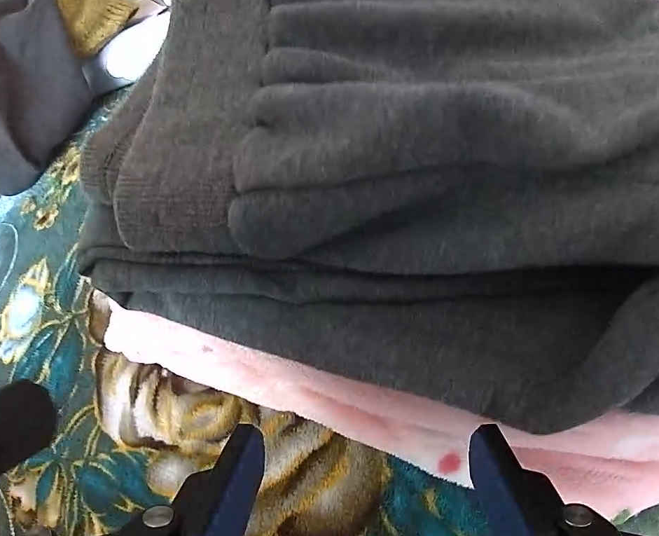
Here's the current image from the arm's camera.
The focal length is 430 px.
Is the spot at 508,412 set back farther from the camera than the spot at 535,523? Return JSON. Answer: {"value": true}
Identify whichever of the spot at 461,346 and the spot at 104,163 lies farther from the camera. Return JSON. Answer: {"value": "spot at 104,163"}
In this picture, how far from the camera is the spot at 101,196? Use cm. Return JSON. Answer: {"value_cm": 14.1}
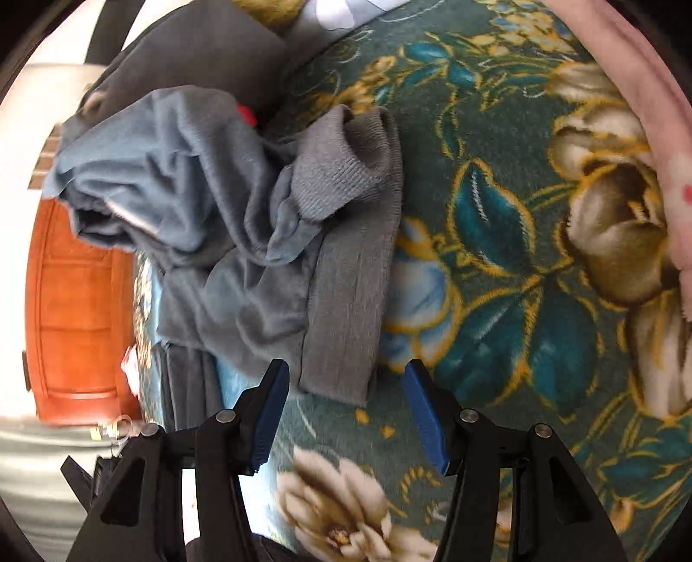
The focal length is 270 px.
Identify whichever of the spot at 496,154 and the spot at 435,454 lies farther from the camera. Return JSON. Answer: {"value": "spot at 496,154"}
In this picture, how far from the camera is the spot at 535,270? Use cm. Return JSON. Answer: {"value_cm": 7.9}
